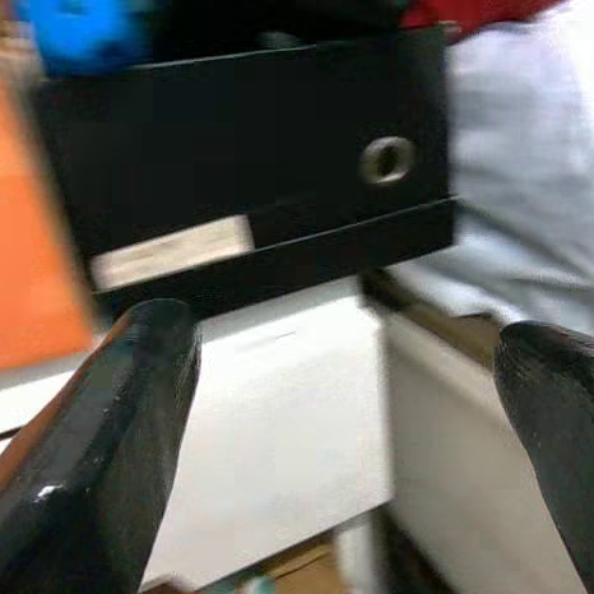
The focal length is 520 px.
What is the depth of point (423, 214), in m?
0.295
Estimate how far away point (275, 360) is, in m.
0.296
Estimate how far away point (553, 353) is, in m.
0.082
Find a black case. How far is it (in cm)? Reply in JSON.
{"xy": [161, 149], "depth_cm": 22.9}
